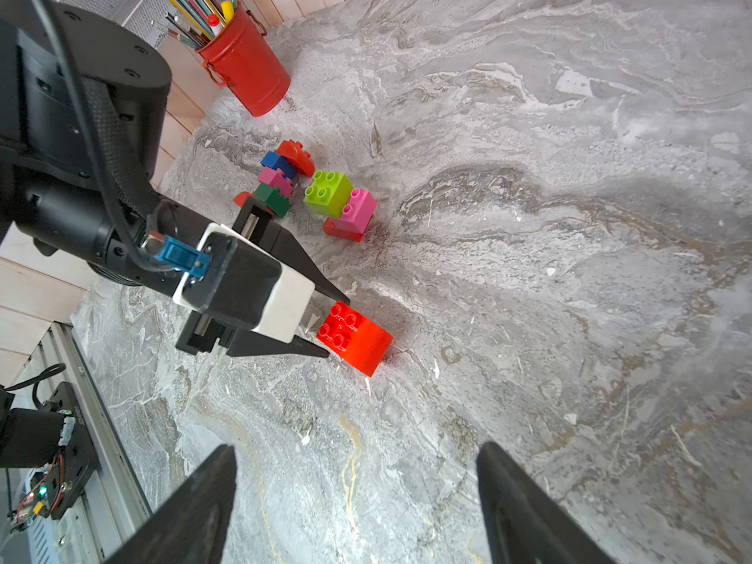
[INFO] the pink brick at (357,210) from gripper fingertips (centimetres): 21.5
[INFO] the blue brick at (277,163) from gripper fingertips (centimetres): 37.1
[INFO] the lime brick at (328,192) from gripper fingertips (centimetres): 21.8
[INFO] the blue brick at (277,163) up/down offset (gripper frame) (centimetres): 3.3 up
